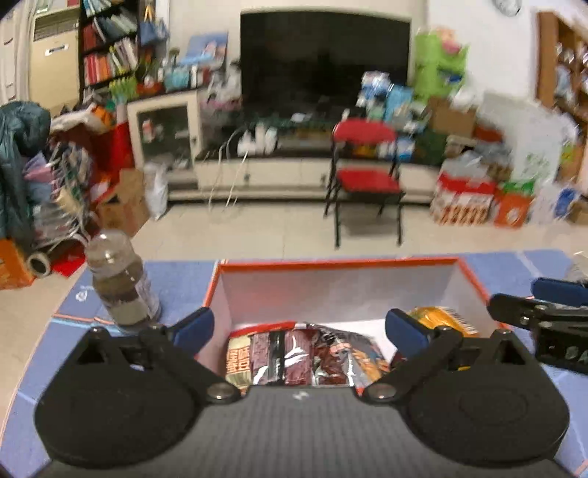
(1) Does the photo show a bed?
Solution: No
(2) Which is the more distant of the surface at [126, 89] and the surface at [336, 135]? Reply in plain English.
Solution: Comparing the surface at [336, 135] and the surface at [126, 89], the more distant object is the surface at [126, 89].
